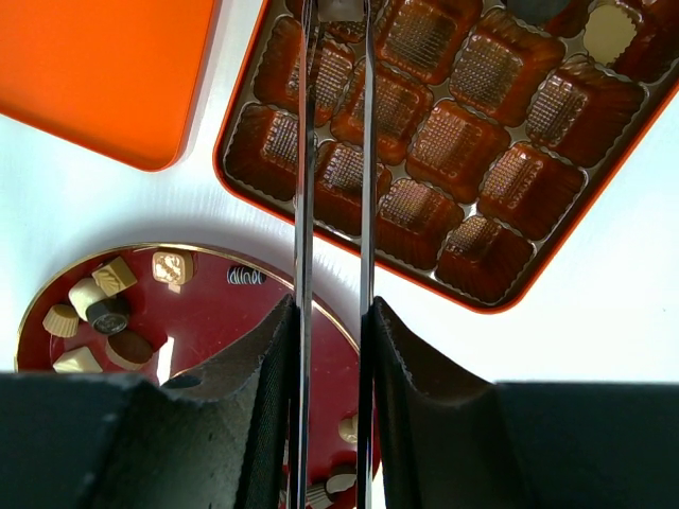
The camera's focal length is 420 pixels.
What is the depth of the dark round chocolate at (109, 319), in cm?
31.5
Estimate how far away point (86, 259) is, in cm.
28.3
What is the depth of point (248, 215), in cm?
28.5
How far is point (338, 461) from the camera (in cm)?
35.3
